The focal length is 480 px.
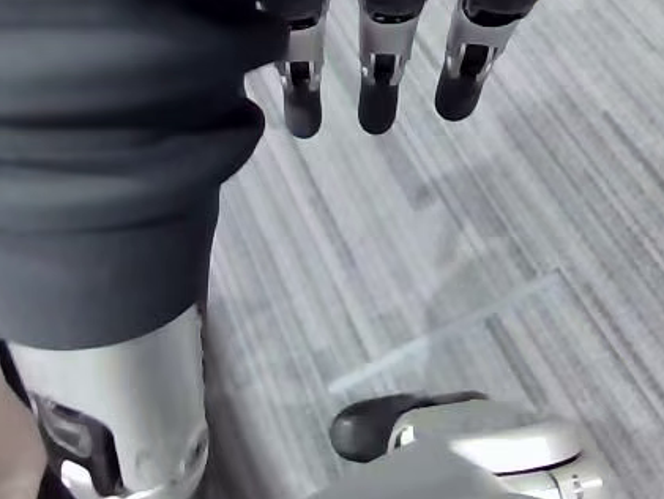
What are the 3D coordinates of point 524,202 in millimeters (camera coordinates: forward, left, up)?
(628, -252, 62)

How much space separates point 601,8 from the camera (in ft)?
2.286

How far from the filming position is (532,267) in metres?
0.603

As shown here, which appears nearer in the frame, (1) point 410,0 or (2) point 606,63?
(1) point 410,0

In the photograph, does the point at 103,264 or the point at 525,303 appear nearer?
the point at 103,264

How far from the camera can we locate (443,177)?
2.164 feet

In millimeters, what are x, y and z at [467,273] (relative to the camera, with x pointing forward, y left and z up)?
(617, -174, -31)

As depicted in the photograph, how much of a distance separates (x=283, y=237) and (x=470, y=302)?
26.9 cm

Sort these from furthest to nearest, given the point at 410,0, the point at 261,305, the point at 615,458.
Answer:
the point at 261,305 → the point at 615,458 → the point at 410,0

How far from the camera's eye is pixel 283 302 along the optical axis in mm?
655

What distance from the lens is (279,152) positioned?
0.723 meters

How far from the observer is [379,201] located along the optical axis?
0.668 metres

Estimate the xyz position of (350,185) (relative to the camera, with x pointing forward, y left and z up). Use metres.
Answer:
(0.684, -0.027, 0.093)

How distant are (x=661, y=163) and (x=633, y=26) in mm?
220

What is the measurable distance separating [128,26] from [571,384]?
619 millimetres

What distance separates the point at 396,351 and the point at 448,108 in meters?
0.457

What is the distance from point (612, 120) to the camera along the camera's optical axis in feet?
2.103

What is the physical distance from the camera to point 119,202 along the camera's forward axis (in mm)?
48

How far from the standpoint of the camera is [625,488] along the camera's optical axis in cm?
52.3

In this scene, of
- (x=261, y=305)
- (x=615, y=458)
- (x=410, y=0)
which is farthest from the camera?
(x=261, y=305)

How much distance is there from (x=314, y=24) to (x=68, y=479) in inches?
4.36

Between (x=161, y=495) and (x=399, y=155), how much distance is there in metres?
0.649

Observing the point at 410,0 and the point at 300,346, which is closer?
the point at 410,0
